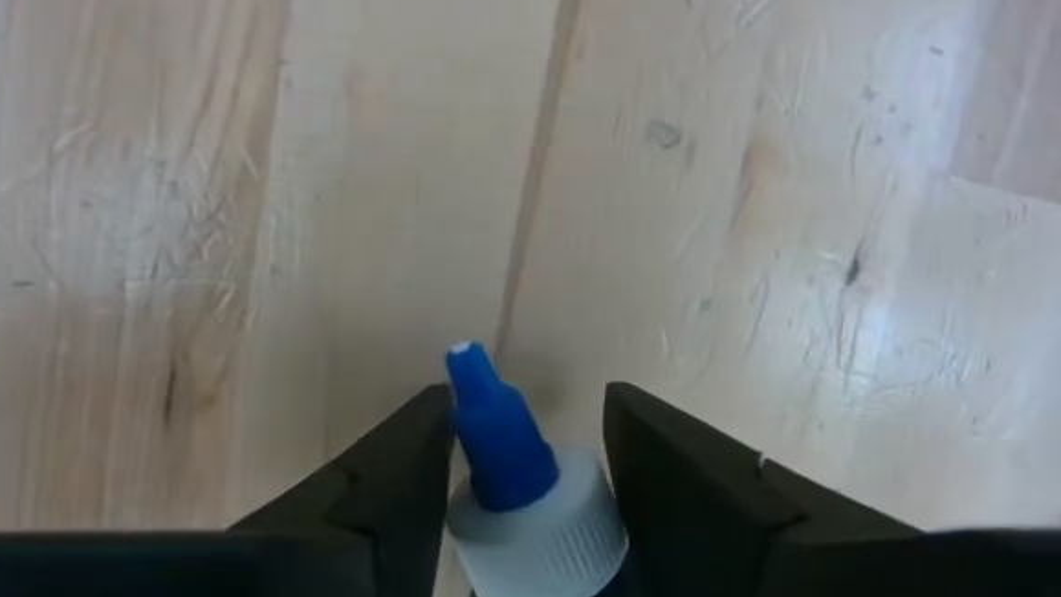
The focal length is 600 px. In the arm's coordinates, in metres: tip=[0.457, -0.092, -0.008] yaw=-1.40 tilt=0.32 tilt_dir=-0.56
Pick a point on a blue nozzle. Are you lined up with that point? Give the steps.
Blue nozzle: at (492, 431)
Where the gripper would land: (533, 409)
Offset right in the image ≈ -0.012 m
Offset up in the image ≈ 0.002 m
Image right, in the arm's axes = (cos(yaw), sin(yaw)) = (cos(-1.40), sin(-1.40)) = (0.170, -0.985)
Image up, in the arm's axes = (-sin(yaw), cos(yaw)) = (0.985, 0.170)
Move = offset right × image right + offset up × image up = -0.012 × (0.170, -0.985) + 0.002 × (0.985, 0.170) = (0.000, 0.012) m
Target = tip + move = (0.457, -0.092) + (0.000, 0.012) = (0.457, -0.080) m
Length of the move = √(0.000² + 0.012²) = 0.012 m
Lined up (within 0.02 m)? 0.012 < 0.02, so yes
